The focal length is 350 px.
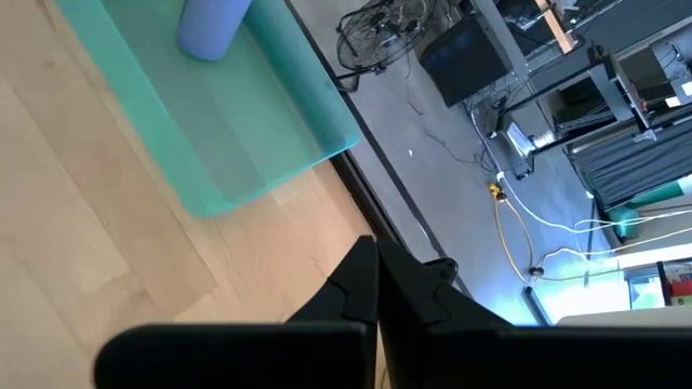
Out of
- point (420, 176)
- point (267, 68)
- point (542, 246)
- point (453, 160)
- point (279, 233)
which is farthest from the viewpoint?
point (542, 246)

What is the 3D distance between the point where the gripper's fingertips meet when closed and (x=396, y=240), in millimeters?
327

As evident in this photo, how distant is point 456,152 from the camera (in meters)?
2.512

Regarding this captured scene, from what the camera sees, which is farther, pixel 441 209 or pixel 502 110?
pixel 502 110

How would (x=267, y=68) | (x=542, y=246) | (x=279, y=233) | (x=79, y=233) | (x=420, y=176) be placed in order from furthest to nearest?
(x=542, y=246)
(x=420, y=176)
(x=267, y=68)
(x=279, y=233)
(x=79, y=233)

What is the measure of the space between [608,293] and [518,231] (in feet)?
5.792

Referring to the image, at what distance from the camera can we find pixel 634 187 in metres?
4.180

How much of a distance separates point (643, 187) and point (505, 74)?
3.099 metres

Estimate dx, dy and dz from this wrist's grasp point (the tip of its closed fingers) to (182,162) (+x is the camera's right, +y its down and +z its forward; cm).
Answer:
(-13.3, -4.0, 15.4)

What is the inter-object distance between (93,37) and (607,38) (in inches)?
149.79

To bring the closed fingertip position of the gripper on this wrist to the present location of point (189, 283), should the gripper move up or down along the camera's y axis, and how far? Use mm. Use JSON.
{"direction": "down", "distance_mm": 54}

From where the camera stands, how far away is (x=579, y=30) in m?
2.606

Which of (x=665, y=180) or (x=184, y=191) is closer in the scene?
(x=184, y=191)

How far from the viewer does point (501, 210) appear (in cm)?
265.0

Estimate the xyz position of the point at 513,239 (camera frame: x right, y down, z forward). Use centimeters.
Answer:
(125.9, 35.6, 261.1)

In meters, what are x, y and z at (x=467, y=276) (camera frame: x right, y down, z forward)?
(0.725, 0.497, 2.059)

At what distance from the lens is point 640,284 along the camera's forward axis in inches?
147.64

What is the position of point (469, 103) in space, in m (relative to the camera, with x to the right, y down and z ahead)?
(1.009, -0.713, 2.817)

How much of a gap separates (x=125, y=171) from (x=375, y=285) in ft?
0.884

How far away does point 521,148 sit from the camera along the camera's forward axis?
297.2cm

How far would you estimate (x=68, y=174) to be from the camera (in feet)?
0.814

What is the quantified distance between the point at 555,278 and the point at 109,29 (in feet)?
10.935

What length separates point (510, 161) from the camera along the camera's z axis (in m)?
3.043

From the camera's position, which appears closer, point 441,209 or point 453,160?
point 441,209

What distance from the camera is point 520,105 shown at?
117.57 inches

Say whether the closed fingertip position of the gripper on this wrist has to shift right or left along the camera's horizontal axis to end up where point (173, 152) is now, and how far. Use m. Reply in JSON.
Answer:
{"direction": "left", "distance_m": 0.140}

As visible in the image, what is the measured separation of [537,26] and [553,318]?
2143 millimetres
